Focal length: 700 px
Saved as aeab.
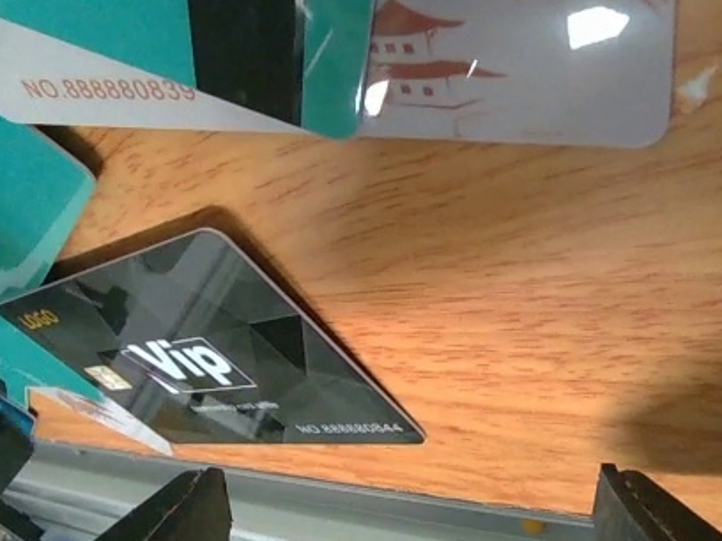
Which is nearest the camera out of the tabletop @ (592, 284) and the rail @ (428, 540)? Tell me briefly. The tabletop is the nearer one.
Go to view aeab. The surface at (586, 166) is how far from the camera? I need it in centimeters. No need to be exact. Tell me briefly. Approximately 7 cm.
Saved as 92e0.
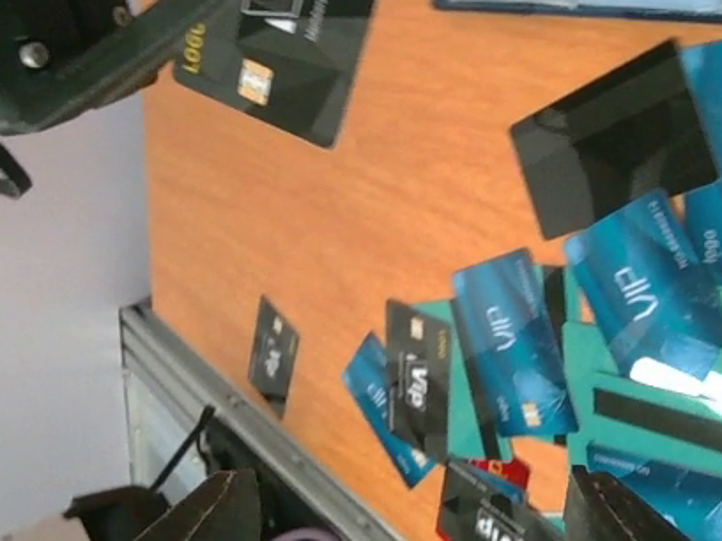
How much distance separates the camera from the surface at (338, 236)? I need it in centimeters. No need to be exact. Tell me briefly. That's 43 cm.
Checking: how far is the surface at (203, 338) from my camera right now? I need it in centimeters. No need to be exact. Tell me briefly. About 62 cm.
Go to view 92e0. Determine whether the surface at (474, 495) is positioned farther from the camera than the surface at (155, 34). yes
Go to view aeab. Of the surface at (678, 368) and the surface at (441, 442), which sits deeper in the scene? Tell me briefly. I'd go with the surface at (441, 442).
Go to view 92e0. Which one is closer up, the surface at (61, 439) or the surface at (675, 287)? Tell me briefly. The nearer one is the surface at (675, 287).
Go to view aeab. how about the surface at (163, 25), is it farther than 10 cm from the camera no
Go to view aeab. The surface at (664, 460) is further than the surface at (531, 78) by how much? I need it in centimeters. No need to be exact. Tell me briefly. The surface at (664, 460) is 3 cm farther back.
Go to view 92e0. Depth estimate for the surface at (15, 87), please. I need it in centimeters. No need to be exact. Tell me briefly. Looks like 20 cm.
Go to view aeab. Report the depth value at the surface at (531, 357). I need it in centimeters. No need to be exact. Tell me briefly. I'd say 9 cm.
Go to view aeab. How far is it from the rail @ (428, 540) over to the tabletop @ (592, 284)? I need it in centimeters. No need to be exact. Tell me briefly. Around 12 cm.
